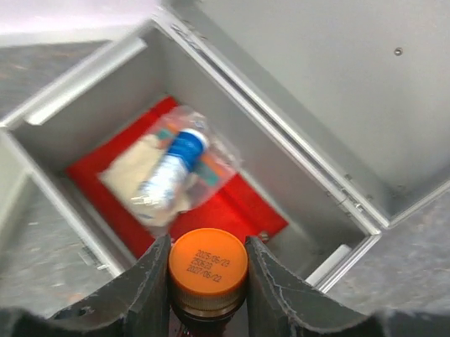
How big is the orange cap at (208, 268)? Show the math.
Physical span ~ 3.0 cm
Endpoints: (208, 228), (208, 316)
Span in the image = 316 - 228 = 88 px
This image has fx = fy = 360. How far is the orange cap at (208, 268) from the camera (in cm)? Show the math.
Depth = focal length * physical span / span in the image = 360 * 3.0 / 88 = 12.3 cm
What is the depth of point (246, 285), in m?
0.121
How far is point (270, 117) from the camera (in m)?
0.277
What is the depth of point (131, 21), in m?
0.438
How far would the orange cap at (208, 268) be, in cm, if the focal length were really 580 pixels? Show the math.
Depth = focal length * physical span / span in the image = 580 * 3.0 / 88 = 19.8 cm
